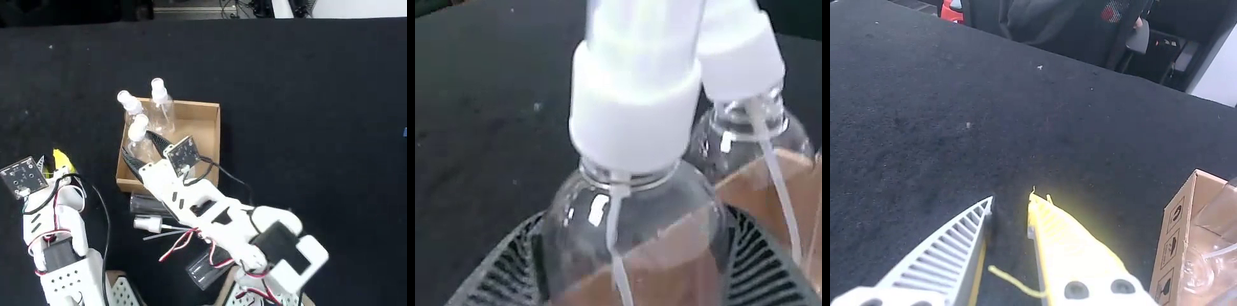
Q: Let me know the depth of point (512,203). In centimetres, please. Leave out the unit.
A: 28.0
Q: Tell me how far into the scene point (502,28) sits, measured from the camera. In centimetres, please. Leave out the unit.
A: 49.5
Q: Determine whether point (550,2) is positioned at a distance of less than 36cm from the camera.
A: No.
Q: 96cm — is point (523,14) closer than that to the camera?
A: Yes.
Q: Estimate the real-world distance between point (541,2) and point (512,203). In centimetres, please. Leave out the unit.
A: 33.4
Q: What distance is point (537,1) from the camera at? In centimetres, please. Leave out the unit.
A: 55.1
Q: Give me the range from the camera to point (475,29). In centimetres, please. Leave out the unit.
A: 50.0
